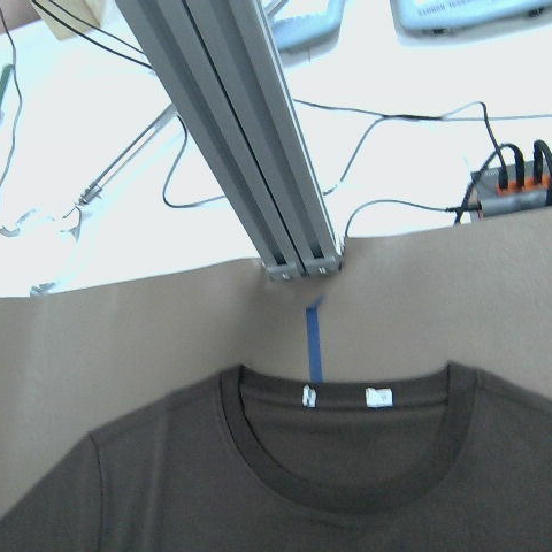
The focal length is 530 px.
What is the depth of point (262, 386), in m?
0.447
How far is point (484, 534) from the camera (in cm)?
34.7
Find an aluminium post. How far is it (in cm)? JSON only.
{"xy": [245, 138], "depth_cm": 32.8}
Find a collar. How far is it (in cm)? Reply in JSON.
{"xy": [342, 460], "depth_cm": 39.9}
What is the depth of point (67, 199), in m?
0.801
